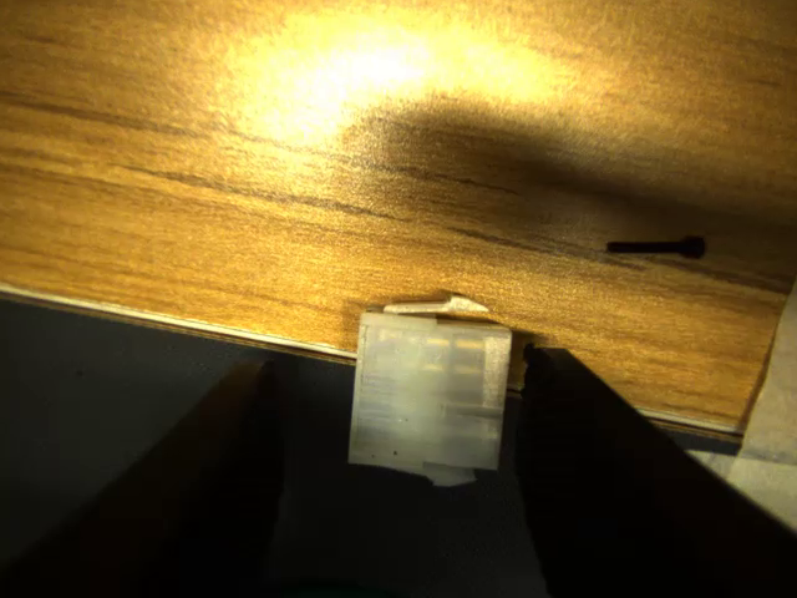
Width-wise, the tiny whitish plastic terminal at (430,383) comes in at 1.1 in.
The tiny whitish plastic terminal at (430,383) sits 5.4 in from the camera.
